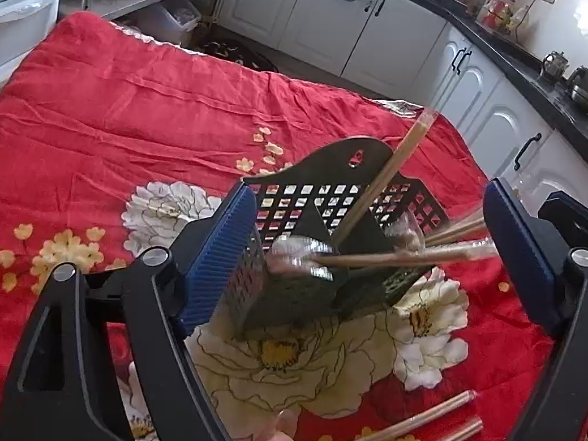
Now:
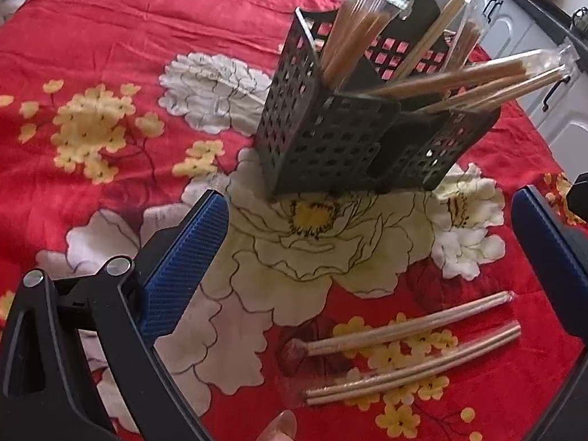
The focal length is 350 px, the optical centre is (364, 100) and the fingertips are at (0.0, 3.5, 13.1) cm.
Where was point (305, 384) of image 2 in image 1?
out of view
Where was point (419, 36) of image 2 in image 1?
[369, 180]
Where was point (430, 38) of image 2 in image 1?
[382, 180]
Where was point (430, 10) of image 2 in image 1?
[382, 150]
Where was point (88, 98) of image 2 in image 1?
[58, 246]
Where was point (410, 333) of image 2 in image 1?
out of view
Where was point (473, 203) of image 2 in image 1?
[436, 310]
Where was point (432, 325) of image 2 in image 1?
[395, 434]
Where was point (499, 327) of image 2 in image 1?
[461, 424]
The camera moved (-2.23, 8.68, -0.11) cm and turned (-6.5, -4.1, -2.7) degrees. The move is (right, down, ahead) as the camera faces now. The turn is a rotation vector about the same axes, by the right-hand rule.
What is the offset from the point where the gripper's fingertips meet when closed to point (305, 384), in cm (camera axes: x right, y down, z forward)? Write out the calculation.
Match in image 1: out of view, so can't triangulate
Depth by eye: about 14.8 cm
Right of the camera: about -3.3 cm
Down from the camera: about 16.1 cm
Offset = (right, down, depth) - fingertips = (-3.3, 16.1, 14.8) - (0.0, 3.5, 13.1) = (-3.3, 12.6, 1.7) cm
Is that point where the fingertips would close? no
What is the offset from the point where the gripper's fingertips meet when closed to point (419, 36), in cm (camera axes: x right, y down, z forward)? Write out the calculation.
Match in image 1: (369, 180)
Lens distortion: small
Corrected for the turn = (369, 180) rotated by (6.5, 4.1, 2.7) degrees = (391, 140)
Parallax in y = 140 - 36 = 104 px
Pixels from centre = 140 - 100 = 40 px
Depth = (focal length * move down - pixels from centre * move ahead) / parallax = (350 * 8.68 - 40 * (-0.11)) / 104 = (3038 - (-4.4)) / 104 = 3042.4 / 104 = 29.3 cm
Right of the camera: about 4.7 cm
Down from the camera: about -5.5 cm
Offset = (right, down, depth) - fingertips = (4.7, -5.5, 29.3) - (0.0, 3.5, 13.1) = (4.7, -9.0, 16.2) cm
Is that point where the fingertips would close? no
